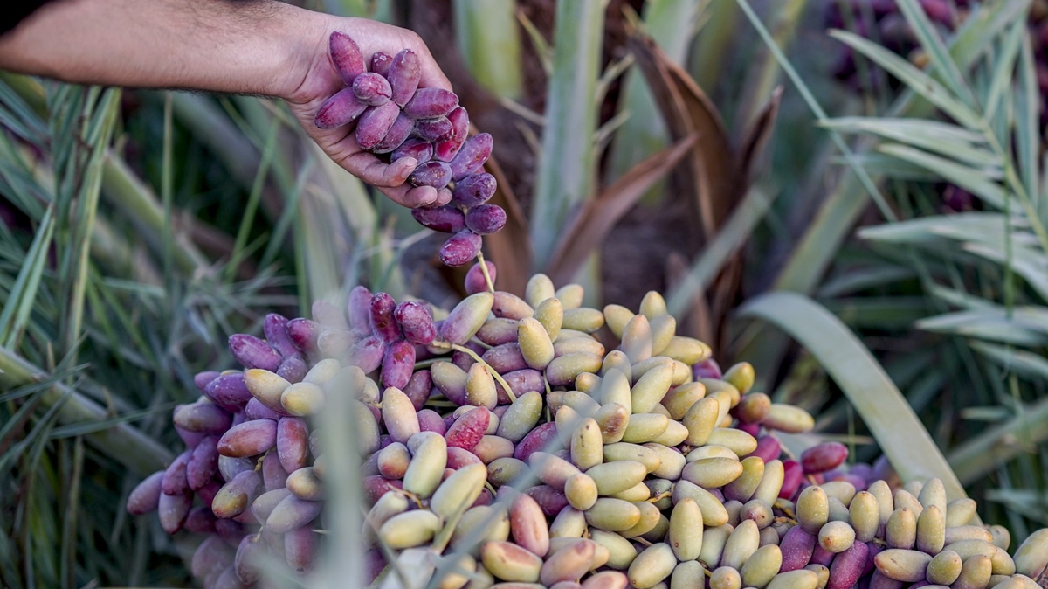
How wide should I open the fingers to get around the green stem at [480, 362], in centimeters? 0.3 centimeters.
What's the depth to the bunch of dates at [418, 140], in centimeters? 67.4 centimeters.
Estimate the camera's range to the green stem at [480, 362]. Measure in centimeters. 62.7 centimeters.
